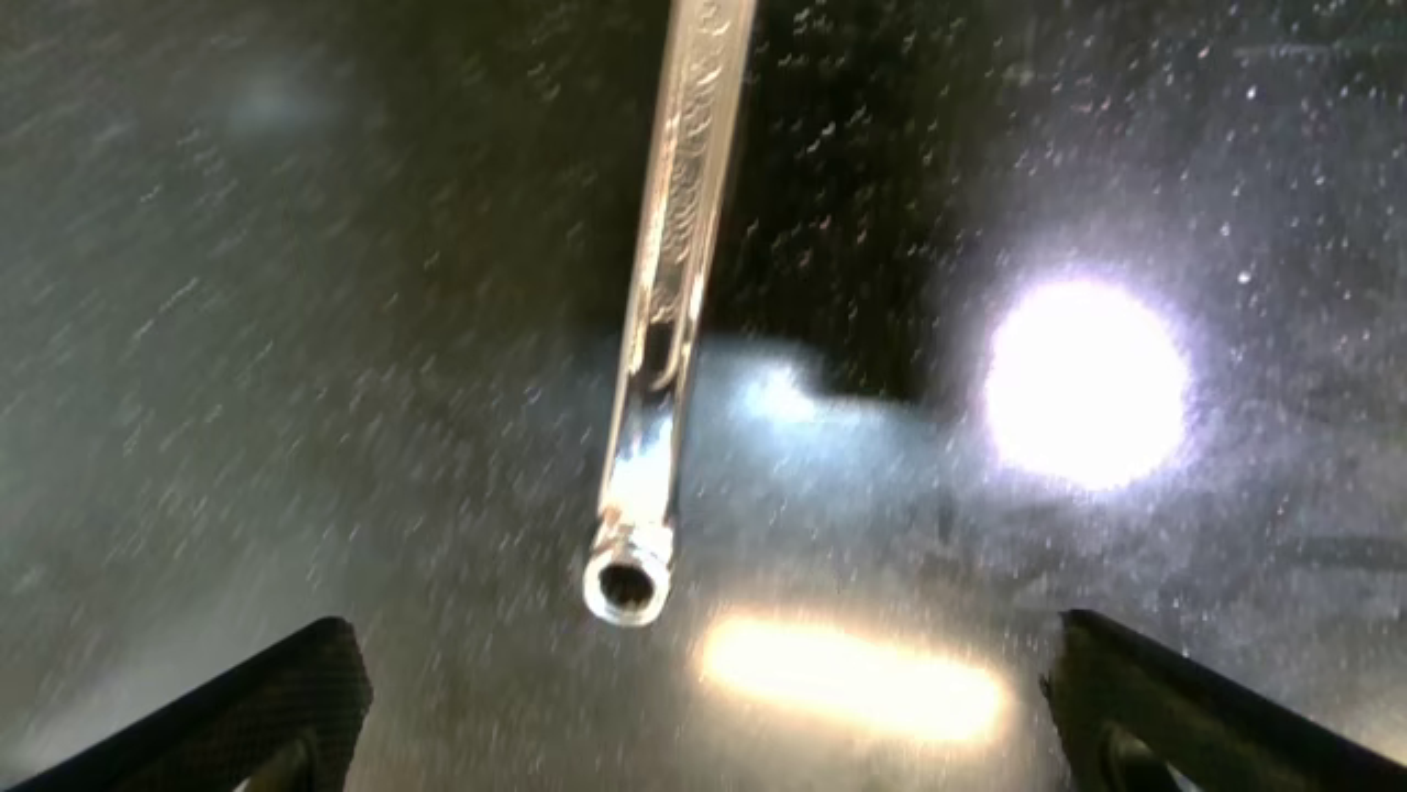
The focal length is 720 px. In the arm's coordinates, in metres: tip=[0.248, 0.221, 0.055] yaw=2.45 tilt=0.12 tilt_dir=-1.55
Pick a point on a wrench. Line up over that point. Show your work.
Wrench: at (669, 309)
Where the gripper would land: (726, 486)
Offset right in the image ≈ -0.009 m
Offset up in the image ≈ 0.038 m
Image right, in the arm's axes = (cos(yaw), sin(yaw)) = (cos(2.45), sin(2.45)) = (-0.770, 0.638)
Image up, in the arm's axes = (-sin(yaw), cos(yaw)) = (-0.638, -0.770)
Move = offset right × image right + offset up × image up = -0.009 × (-0.770, 0.638) + 0.038 × (-0.638, -0.770) = (-0.017, -0.035) m
New position = tip + move = (0.248, 0.221) + (-0.017, -0.035) = (0.231, 0.186) m
Length of the move = √((-0.017)² + (-0.035)²) = 0.039 m
Lined up already (within 0.02 m)? 0.039 ≥ 0.02, so no
